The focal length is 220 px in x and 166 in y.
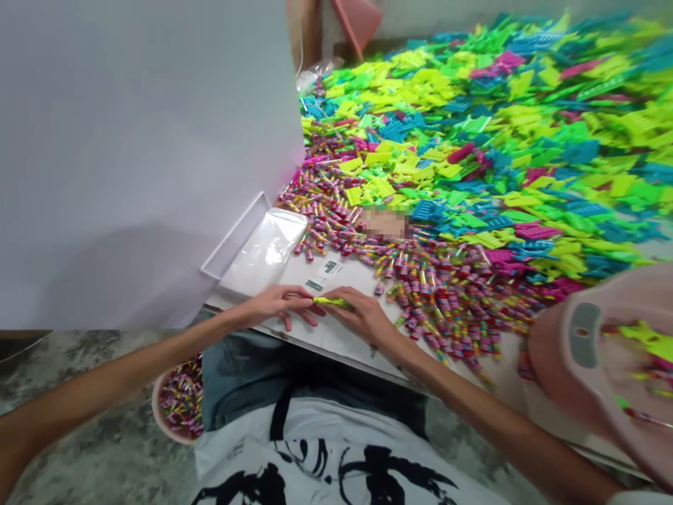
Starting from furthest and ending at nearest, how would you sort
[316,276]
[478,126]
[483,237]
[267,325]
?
[478,126] > [483,237] > [316,276] > [267,325]

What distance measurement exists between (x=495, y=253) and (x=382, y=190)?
0.845ft

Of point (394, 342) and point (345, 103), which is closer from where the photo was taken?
point (394, 342)

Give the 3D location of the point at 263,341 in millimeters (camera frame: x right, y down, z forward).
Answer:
(-156, 253, 451)

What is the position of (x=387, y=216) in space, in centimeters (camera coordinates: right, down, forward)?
(10.2, -10.3, 51.2)

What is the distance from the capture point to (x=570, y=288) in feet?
1.501

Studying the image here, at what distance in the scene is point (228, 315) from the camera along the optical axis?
291 millimetres

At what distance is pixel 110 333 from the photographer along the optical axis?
2.560 ft

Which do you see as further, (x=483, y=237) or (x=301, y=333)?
(x=483, y=237)

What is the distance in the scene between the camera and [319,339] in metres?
0.385

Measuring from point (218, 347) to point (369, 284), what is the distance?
35.0 cm

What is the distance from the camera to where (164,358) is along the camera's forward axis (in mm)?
224

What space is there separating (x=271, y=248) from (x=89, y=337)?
44.08 inches

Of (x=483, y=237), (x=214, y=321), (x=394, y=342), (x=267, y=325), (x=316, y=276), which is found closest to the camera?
(x=214, y=321)

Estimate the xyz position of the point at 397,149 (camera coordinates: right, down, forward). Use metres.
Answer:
(0.133, -0.319, 0.559)

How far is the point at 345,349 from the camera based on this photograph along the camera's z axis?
37.8 cm

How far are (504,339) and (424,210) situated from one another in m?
0.312

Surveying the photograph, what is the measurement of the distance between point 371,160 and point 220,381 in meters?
0.687

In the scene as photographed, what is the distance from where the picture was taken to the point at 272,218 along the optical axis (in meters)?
0.455

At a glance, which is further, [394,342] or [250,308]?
[394,342]

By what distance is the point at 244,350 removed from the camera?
0.428m

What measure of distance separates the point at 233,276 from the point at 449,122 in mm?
739

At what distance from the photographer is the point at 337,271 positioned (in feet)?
1.474
